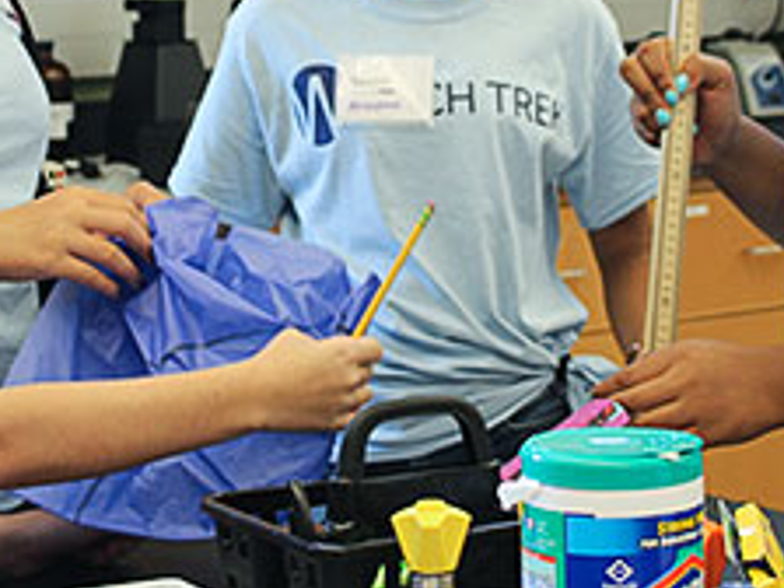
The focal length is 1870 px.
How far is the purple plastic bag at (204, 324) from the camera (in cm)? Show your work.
Endpoints: (30, 328), (357, 326)
Actual size ~ 26.8 cm
Size in the image = sqrt((357 - 30)**2 + (328 - 326)**2) = 327 px
Depth = focal length * actual size / size in the image = 1870 * 26.8 / 327 = 153.3 cm
